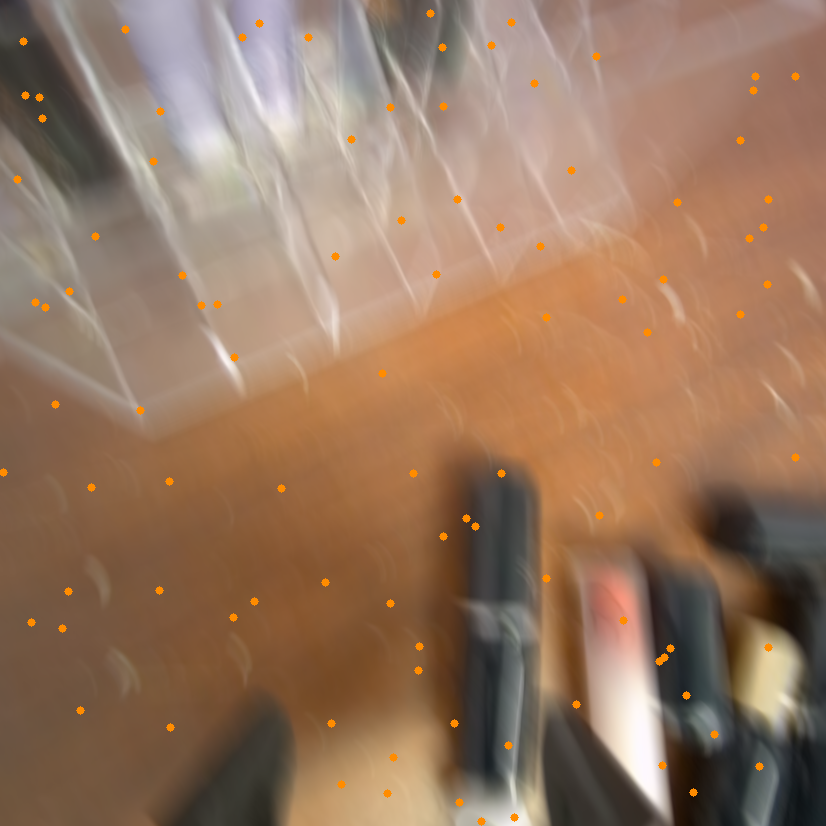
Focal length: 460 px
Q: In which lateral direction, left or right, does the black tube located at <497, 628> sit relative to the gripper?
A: Right.
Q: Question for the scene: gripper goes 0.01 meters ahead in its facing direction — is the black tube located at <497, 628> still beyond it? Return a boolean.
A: True
